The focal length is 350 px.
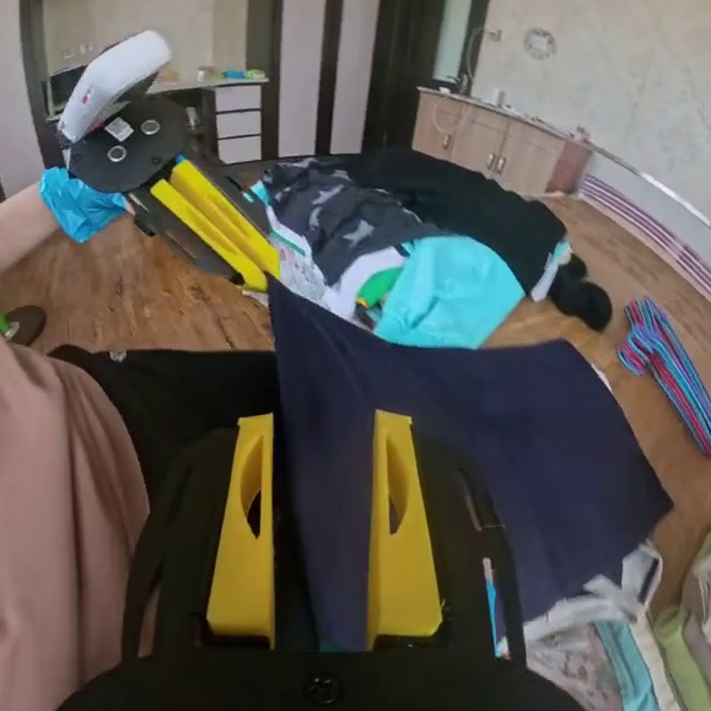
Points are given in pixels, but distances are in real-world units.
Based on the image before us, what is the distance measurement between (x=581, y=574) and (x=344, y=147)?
153.51 inches

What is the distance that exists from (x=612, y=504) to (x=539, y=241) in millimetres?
616

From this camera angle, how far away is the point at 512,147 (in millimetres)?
1978

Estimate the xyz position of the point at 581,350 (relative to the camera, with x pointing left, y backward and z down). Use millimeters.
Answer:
(-501, -691, -30)

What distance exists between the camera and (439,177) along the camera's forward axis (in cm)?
97.2

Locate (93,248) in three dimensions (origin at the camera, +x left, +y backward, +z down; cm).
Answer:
(177.4, -196.0, -83.8)

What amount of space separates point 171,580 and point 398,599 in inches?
1.88

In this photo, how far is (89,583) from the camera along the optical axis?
13.4 cm

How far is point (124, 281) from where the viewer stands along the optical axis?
66.57 inches

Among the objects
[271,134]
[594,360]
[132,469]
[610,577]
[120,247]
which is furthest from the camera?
[271,134]

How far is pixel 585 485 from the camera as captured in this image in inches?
17.12

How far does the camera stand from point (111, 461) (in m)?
0.205

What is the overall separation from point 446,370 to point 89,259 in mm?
2407

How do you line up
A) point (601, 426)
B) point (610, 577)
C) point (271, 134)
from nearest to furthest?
point (610, 577) < point (601, 426) < point (271, 134)

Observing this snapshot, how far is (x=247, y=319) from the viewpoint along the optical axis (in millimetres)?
1533

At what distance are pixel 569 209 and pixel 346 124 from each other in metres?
2.447

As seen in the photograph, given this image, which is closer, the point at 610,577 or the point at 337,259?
the point at 610,577

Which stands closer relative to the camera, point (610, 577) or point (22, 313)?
point (610, 577)

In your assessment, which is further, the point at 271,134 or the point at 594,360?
the point at 271,134

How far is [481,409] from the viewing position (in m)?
0.502

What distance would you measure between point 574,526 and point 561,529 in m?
0.024

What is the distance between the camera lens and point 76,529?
147 mm

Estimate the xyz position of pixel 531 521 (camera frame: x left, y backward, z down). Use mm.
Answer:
(-237, -389, 204)
